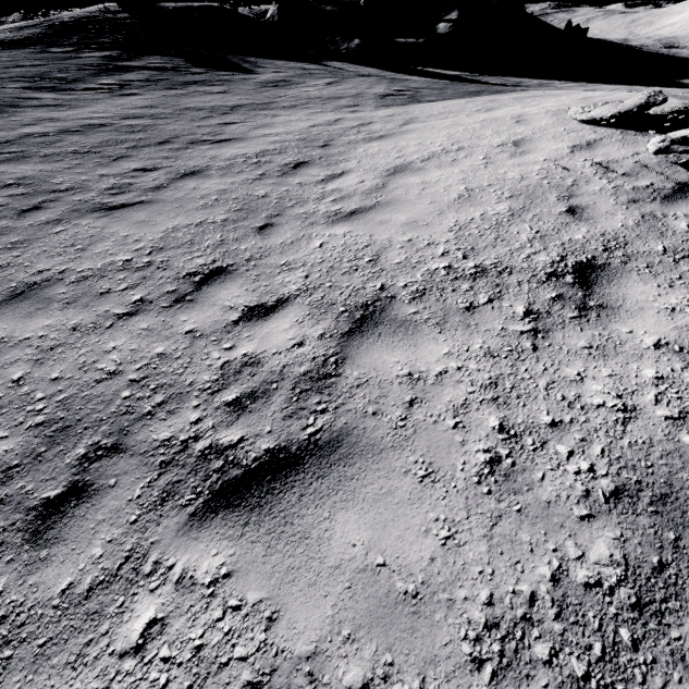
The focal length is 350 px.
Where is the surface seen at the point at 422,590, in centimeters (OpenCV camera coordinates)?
(41, 128, 181)

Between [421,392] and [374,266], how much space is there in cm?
194

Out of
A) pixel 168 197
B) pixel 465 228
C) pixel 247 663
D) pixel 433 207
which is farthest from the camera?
pixel 168 197

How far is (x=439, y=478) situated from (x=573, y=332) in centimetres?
179

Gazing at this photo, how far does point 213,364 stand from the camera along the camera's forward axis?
3.27 metres

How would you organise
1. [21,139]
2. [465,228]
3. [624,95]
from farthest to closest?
[21,139] → [624,95] → [465,228]

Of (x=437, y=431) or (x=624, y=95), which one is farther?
(x=624, y=95)

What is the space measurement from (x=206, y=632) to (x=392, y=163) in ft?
23.2

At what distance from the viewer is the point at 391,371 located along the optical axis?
9.56 ft

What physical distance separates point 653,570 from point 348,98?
14.7 meters

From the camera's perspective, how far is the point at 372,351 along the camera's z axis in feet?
10.2

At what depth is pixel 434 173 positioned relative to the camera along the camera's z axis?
19.3ft

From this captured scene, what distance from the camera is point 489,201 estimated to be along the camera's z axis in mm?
4826

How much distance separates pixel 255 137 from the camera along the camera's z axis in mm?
8940

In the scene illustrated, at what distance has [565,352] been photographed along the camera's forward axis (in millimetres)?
2806

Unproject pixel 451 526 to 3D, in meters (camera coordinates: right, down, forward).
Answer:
(0.61, 1.04, 2.00)

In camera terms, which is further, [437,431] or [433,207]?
[433,207]

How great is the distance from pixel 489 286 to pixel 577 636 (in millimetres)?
2768

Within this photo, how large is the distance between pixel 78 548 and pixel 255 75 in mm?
19650

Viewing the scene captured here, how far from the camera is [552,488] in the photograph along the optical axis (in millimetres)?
2075

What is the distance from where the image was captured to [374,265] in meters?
4.14

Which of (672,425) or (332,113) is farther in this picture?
(332,113)

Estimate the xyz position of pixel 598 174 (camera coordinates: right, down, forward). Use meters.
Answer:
(3.58, -2.40, 4.92)
